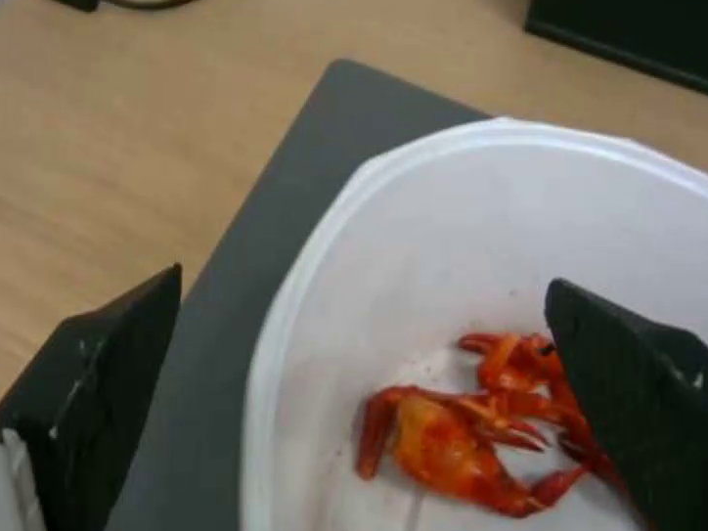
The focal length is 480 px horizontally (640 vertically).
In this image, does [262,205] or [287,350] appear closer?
[287,350]

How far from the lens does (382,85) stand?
39.4 centimetres

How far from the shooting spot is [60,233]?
259mm

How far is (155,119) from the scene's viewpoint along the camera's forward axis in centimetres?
32.7

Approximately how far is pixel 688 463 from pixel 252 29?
0.40 metres

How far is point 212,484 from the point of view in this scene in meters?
0.20

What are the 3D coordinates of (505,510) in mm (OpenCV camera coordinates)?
(65, 80, 207)

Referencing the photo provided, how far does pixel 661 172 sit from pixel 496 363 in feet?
0.33

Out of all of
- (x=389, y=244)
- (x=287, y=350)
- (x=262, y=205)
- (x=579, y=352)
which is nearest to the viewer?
(x=579, y=352)

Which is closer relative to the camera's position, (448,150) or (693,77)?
(448,150)

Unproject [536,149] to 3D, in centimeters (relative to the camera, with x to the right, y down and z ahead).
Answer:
(8.2, -3.9, 22.4)

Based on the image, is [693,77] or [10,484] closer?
[10,484]

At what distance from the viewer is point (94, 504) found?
0.274 ft

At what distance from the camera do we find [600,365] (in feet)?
0.36

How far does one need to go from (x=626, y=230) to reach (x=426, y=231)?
0.325 feet

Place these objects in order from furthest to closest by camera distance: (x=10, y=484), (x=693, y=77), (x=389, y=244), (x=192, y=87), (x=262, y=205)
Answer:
(x=693, y=77)
(x=192, y=87)
(x=262, y=205)
(x=389, y=244)
(x=10, y=484)

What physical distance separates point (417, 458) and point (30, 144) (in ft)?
0.91

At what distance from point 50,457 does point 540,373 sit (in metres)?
0.22

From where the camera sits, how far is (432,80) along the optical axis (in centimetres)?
41.7

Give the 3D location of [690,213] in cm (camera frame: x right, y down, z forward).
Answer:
(15.7, -1.8, 23.3)

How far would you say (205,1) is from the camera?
42.9cm

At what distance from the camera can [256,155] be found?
324mm

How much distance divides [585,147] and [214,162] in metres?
0.22
